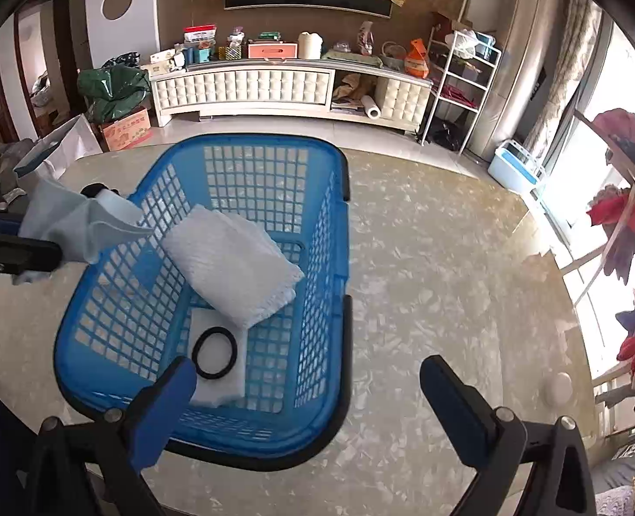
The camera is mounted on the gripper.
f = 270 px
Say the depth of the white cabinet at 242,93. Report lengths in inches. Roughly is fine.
52 inches.
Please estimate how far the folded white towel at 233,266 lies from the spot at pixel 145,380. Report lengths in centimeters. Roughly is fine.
14 centimeters.
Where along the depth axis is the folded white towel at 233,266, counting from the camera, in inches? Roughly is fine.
9 inches.
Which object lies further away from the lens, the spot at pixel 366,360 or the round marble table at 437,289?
The round marble table at 437,289.
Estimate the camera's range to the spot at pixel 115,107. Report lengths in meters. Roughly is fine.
1.04 meters.
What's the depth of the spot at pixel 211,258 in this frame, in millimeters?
240 millimeters.
